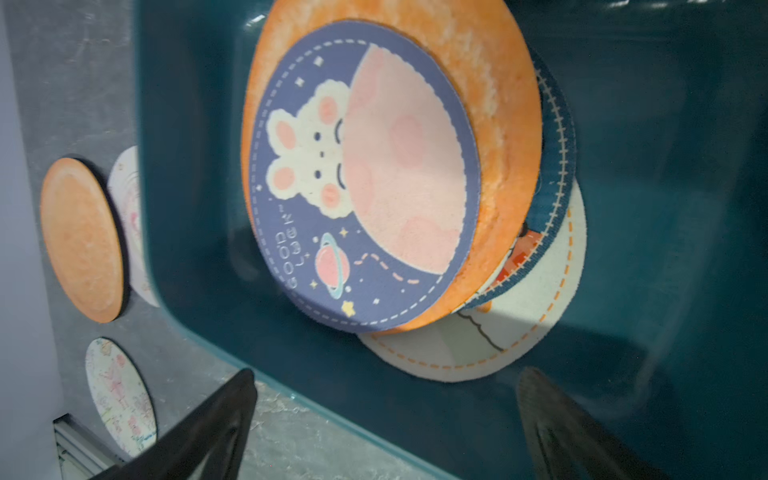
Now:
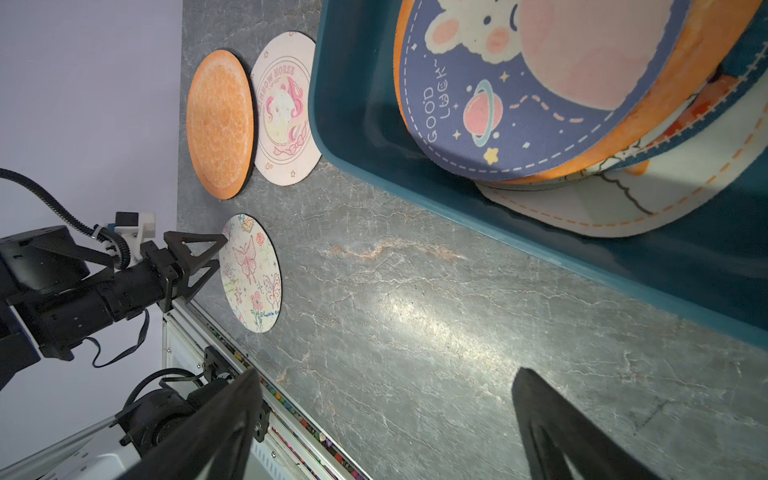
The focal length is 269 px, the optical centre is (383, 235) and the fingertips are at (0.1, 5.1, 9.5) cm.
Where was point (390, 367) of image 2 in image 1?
out of view
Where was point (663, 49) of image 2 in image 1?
[468, 223]
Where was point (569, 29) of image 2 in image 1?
[389, 195]
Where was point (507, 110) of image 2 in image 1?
[353, 265]
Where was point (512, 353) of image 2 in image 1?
out of view
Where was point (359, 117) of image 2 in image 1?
[222, 248]
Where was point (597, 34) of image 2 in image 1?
[412, 202]
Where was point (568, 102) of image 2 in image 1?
[403, 263]
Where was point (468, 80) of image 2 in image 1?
[313, 231]
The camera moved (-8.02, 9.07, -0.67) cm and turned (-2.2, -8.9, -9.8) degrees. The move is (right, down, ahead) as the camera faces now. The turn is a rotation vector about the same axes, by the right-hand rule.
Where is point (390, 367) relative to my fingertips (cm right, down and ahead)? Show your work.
Match in image 1: out of view, so can't triangulate
Depth by eye ~ 30.2 cm
Right of the camera ~ 0.8 cm
Down from the camera ~ 13.8 cm
From the fingertips = (right, down, depth) - fingertips = (0.8, 13.8, 30.2) - (0.1, 5.1, 9.5) = (0.7, 8.7, 20.7) cm
Between the fingers? no
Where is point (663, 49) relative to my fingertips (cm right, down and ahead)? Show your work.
Match in image 1: (468, 223)
Lens distortion: small
Corrected for the turn = (468, 223) rotated by (2.2, 8.9, 9.8) degrees = (519, 231)
Parallax in y = 231 - 49 = 182 px
Pixels from centre = 231 - 235 = -4 px
Depth = (focal length * move down - pixels from centre * move ahead) / parallax = (269 * 9.07 - (-4) * (-0.67)) / 182 = (2439.83 - 2.68) / 182 = 2437.15 / 182 = 13.4 cm
Right of the camera ~ 14.0 cm
Down from the camera ~ -8.7 cm
From the fingertips = (right, down, depth) - fingertips = (14.0, -8.7, 13.4) - (0.1, 5.1, 9.5) = (13.9, -13.8, 3.9) cm
Between the fingers? no
